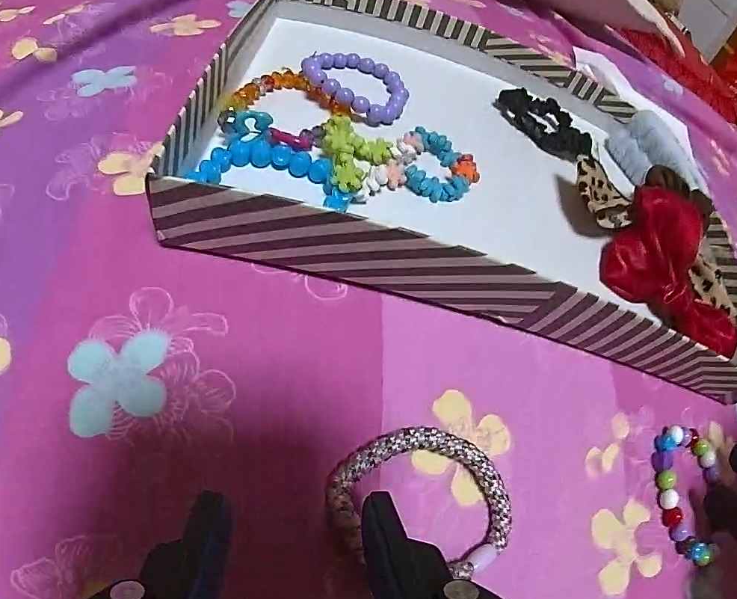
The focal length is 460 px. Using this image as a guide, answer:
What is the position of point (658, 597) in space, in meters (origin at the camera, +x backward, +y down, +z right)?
(-0.146, 0.123, 0.141)

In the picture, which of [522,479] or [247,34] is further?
[247,34]

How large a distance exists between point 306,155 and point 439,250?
0.080 m

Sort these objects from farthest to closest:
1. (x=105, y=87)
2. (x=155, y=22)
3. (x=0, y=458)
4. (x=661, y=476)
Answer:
(x=155, y=22)
(x=105, y=87)
(x=661, y=476)
(x=0, y=458)

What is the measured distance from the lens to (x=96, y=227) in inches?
6.34

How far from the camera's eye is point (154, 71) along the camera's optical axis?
226 mm

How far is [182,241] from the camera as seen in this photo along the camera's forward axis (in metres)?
0.161

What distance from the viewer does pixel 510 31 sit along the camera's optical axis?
0.414m

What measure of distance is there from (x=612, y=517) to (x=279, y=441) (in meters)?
0.143

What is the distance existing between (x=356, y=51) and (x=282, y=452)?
26.0 centimetres

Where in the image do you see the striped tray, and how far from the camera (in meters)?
[371, 252], 0.157 meters

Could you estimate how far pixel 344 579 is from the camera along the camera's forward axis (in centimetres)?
12.1

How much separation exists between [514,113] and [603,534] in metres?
0.245

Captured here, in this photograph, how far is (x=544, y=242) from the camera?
226 millimetres

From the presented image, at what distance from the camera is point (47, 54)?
20.3cm

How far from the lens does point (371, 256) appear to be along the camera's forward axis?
159 mm

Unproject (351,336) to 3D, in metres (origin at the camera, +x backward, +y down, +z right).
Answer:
(-0.166, 0.014, -0.006)

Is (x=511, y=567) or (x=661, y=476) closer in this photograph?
(x=511, y=567)
